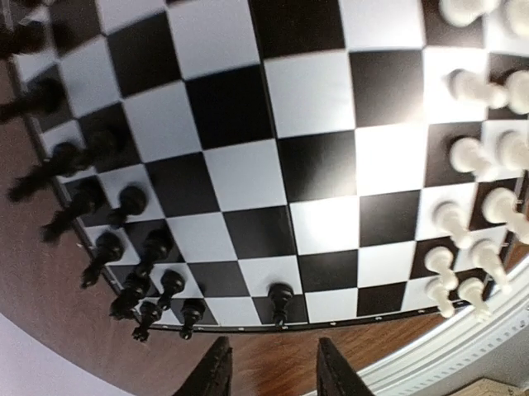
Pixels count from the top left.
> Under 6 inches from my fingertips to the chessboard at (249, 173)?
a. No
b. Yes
b.
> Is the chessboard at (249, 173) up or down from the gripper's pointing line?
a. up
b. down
a.
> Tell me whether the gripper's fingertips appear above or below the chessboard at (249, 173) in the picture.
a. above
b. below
b.
